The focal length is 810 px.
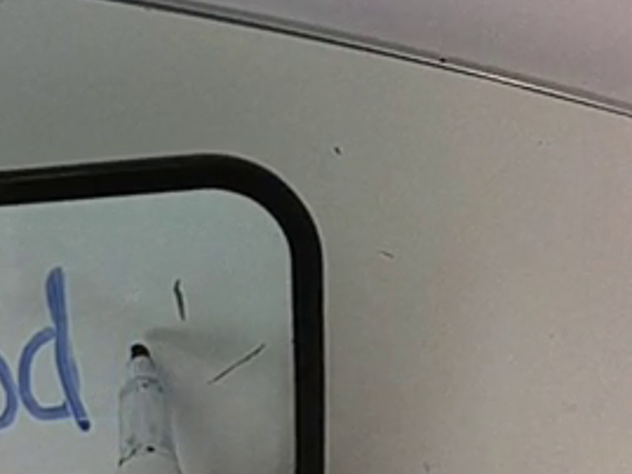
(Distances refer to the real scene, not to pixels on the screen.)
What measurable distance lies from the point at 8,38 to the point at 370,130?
0.844 ft

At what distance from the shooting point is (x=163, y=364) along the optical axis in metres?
0.159

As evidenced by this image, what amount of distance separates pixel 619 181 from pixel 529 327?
0.417ft

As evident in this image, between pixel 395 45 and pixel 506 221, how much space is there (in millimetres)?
190

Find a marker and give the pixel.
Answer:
[149, 470]

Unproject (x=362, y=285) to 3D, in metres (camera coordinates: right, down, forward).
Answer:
(0.023, 0.023, 0.392)

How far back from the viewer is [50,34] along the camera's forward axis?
1.710 ft

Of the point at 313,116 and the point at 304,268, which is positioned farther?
the point at 313,116

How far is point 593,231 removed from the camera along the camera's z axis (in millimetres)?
426

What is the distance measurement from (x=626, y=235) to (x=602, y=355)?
0.272 ft

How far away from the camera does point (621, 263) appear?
1.352 ft

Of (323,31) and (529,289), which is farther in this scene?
(323,31)

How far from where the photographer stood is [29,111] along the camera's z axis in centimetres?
46.4

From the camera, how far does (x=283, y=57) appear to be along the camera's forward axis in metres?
0.514

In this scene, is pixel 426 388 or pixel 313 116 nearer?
pixel 426 388

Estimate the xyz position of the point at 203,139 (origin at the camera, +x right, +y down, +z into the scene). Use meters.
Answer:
(-0.064, -0.055, 0.455)

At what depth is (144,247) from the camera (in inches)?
6.01

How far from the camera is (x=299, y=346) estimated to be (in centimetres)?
16.3
